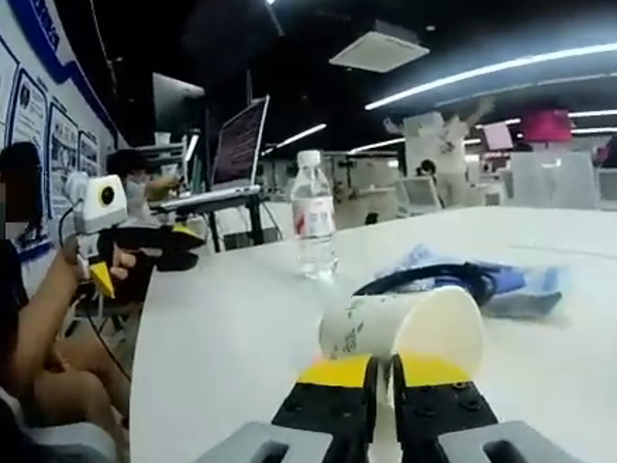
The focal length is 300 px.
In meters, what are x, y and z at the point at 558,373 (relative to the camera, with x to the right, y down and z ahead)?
(0.155, 0.099, 0.128)

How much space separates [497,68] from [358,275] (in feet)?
14.359

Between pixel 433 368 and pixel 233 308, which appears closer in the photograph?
pixel 433 368

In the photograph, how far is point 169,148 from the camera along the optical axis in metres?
4.735

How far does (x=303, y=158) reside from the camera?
16.18 inches

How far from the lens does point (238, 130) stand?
871 millimetres

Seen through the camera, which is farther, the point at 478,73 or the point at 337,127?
the point at 337,127

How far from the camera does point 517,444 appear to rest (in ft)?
0.136

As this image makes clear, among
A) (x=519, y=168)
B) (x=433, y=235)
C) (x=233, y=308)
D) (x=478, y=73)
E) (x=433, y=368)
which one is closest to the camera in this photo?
(x=433, y=368)

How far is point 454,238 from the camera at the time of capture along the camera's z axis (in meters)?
0.569

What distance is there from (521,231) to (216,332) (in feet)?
2.038

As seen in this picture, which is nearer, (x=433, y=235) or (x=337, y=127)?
(x=433, y=235)

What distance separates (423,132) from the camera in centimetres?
484.0

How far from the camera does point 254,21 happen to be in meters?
0.631

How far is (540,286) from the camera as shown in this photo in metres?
0.222

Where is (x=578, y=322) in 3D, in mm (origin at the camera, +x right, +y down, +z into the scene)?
(224, 85, 170)

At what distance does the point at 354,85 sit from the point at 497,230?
15.461ft

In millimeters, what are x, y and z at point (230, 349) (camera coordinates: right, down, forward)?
(-75, 105, 251)

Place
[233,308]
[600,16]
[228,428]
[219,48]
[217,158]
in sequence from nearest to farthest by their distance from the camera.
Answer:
1. [228,428]
2. [233,308]
3. [219,48]
4. [217,158]
5. [600,16]

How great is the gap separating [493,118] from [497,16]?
8.242 ft

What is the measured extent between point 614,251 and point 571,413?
40.2 cm

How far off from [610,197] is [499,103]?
3386mm

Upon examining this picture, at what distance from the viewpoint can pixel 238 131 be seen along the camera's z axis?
2.853 ft
